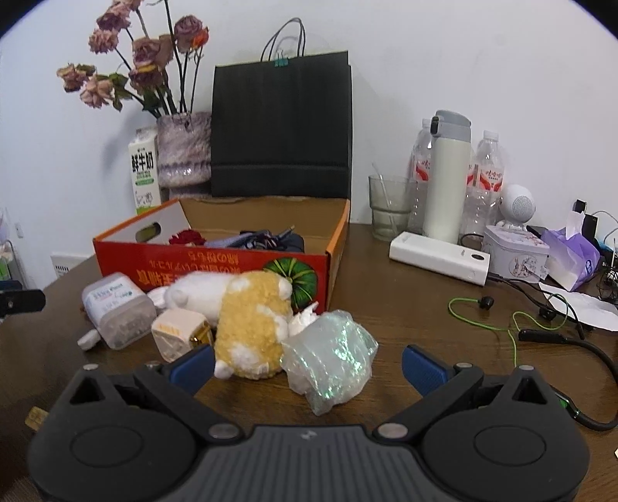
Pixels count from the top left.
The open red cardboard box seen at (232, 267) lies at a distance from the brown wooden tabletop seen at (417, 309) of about 0.205 metres.
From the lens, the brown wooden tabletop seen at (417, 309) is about 0.306 metres away.
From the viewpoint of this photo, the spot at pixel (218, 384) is 0.212 metres away.
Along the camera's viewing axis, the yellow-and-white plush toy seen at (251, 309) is 0.214 metres out.
